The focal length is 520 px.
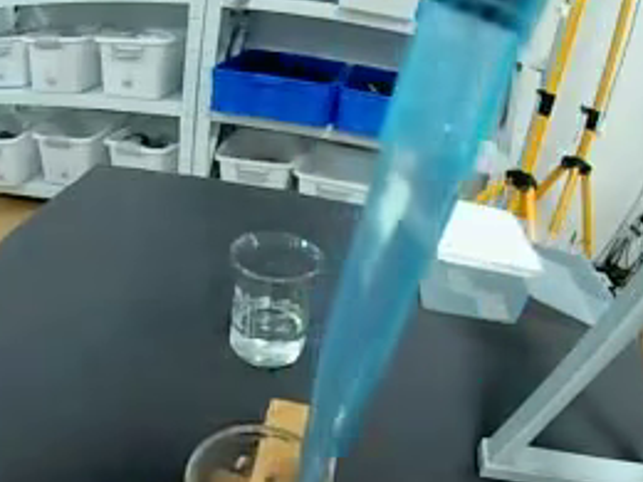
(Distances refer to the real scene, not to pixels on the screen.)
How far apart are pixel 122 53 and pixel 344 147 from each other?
0.96 m

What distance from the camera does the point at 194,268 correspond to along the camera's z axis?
19.17 inches

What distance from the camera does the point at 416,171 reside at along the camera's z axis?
6.2 cm

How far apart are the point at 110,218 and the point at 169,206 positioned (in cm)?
7.5

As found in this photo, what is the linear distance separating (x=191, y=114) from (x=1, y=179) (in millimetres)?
974

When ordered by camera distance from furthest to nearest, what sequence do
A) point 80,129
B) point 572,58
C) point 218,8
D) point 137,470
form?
point 80,129
point 572,58
point 218,8
point 137,470

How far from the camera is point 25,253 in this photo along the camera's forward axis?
467mm

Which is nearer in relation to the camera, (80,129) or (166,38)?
(166,38)

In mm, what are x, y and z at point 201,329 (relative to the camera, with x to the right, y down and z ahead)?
(-97, 70, 407)

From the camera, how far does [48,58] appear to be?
1.75 m

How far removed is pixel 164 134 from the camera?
7.000 ft

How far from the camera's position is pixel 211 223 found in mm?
569

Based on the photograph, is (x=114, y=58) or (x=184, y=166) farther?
(x=184, y=166)

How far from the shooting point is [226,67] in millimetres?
1790

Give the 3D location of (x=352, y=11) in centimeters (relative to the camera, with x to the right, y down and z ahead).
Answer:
(9.5, -74.7, 157.1)

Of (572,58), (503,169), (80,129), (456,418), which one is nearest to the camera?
(456,418)

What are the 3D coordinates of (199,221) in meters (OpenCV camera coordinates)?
(-0.136, -0.024, 0.572)

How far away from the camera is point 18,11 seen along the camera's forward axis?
2.12 m

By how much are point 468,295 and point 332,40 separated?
76.27 inches

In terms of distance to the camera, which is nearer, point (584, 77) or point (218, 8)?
point (218, 8)

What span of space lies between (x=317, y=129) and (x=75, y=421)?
1.53 meters

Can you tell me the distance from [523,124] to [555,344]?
1816 mm

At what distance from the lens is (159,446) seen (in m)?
0.30
